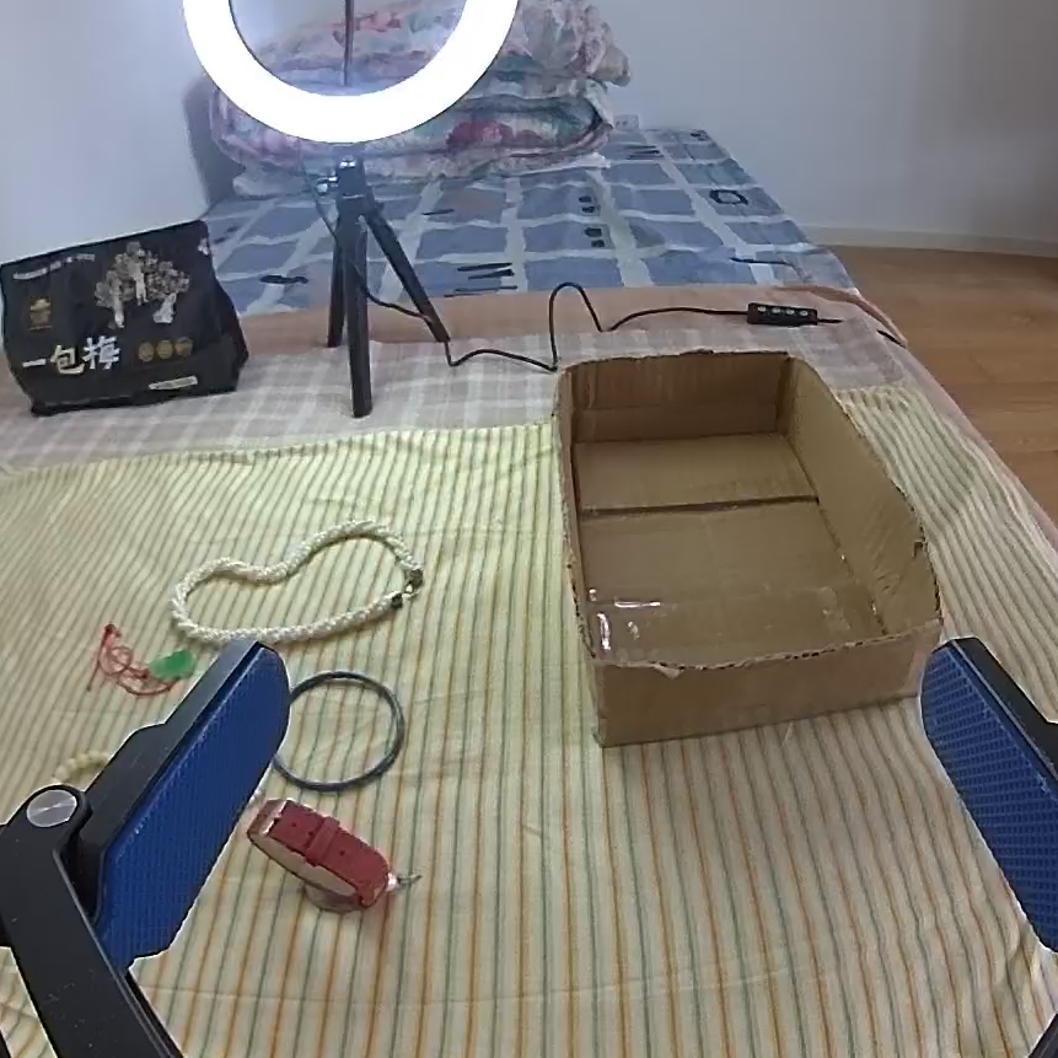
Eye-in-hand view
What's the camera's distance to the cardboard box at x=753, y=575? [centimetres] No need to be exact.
around 41 cm
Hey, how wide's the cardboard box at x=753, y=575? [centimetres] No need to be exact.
around 19 cm
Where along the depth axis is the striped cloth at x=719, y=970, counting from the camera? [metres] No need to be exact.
around 0.23 m
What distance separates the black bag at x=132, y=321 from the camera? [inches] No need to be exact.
around 22 in
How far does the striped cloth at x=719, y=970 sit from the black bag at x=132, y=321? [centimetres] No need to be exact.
around 64 cm
